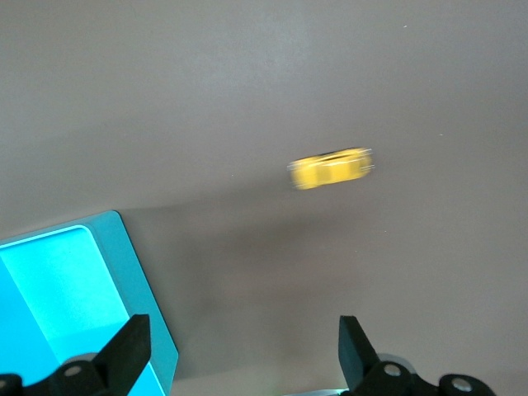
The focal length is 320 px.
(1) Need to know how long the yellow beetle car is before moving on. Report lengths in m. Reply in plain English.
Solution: close to 0.126 metres
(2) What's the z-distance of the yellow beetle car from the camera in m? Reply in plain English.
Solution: I'd estimate 0.497 metres.
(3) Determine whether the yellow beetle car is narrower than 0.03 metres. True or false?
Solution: false
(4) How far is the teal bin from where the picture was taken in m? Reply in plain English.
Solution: Maybe 0.549 metres.
